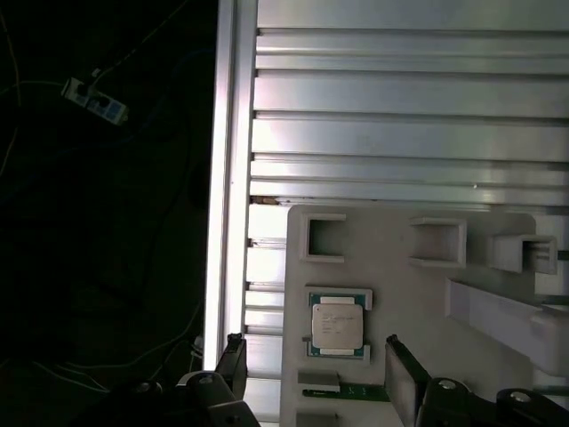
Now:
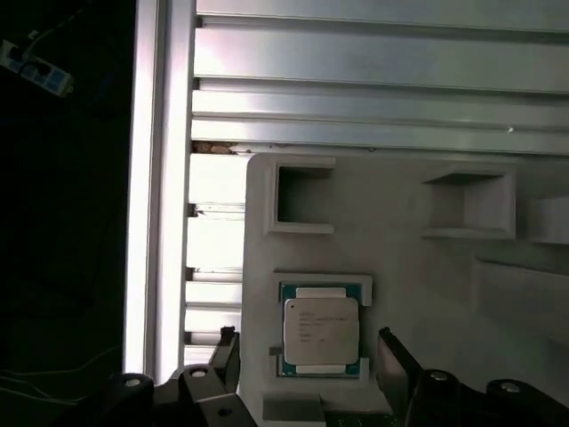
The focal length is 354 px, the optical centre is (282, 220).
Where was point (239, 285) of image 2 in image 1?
[282, 294]
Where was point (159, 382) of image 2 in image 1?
hidden
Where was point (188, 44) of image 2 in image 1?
[247, 130]
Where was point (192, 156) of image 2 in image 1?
[250, 206]
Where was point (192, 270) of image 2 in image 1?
[249, 283]
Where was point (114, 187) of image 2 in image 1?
[161, 203]
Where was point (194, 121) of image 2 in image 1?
[251, 182]
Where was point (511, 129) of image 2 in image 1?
[475, 186]
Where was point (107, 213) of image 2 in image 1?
[155, 226]
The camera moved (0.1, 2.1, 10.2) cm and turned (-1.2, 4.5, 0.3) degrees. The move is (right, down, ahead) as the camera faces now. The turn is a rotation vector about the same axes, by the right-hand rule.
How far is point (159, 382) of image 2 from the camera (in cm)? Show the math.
Same point in image 1: hidden, so can't triangulate
Depth by eye ≈ 21.9 cm
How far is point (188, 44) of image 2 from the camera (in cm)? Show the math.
Same point in image 1: (247, 130)
Lens distortion: small
Without the rotation = (247, 130) rotated by (1.2, -4.5, -0.3) degrees = (218, 121)
Parallax in y = 121 - 44 = 77 px
Pixels from centre = 121 - 220 = -99 px
Depth = (focal length · move down - pixels from centre · move ahead) / parallax = (354 · 2.1 - (-99) · 10.2) / 77 = (743.4 - (-1009.8)) / 77 = 1753.2 / 77 = 22.8 cm
